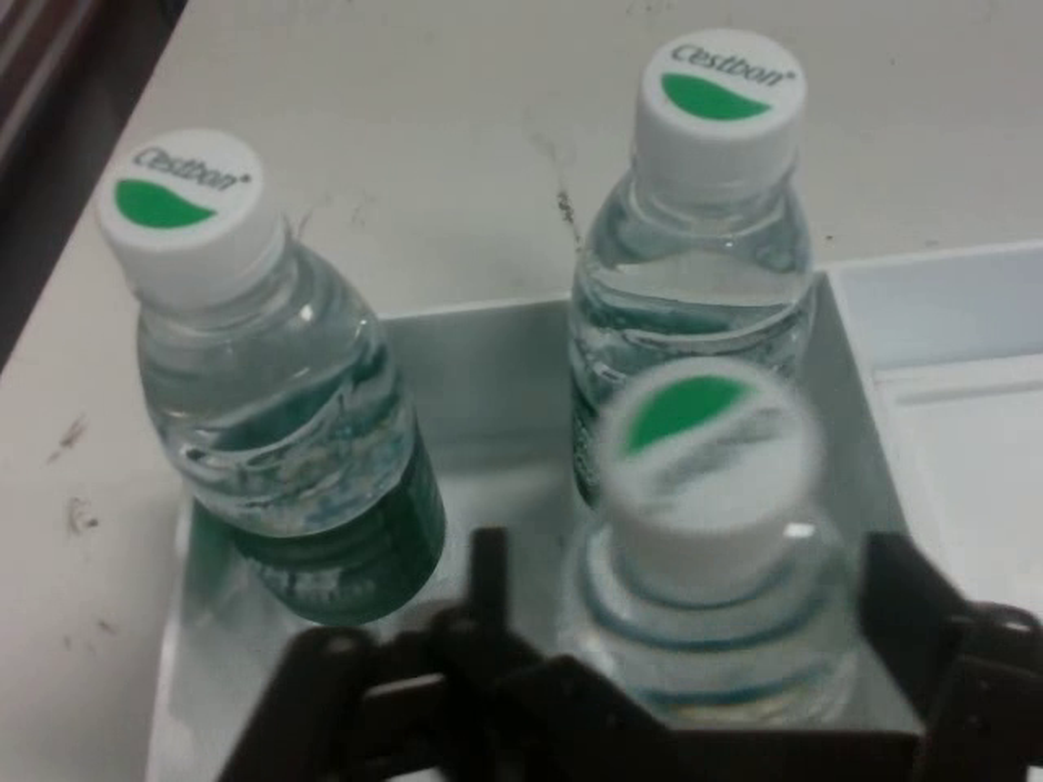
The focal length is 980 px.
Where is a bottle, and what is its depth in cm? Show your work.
Pixel: (284, 419)
Opposite edges: (154, 423), (382, 331)
Span in pixels = sqrt((382 - 154)**2 + (423 - 331)**2) = 246 px
Actual span ~ 5.4 cm
Distance from the camera = focal length * actual span / span in pixels = 980 * 5.4 / 246 = 21.5 cm
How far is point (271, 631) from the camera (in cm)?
32.6
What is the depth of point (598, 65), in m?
0.477
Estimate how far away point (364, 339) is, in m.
0.225
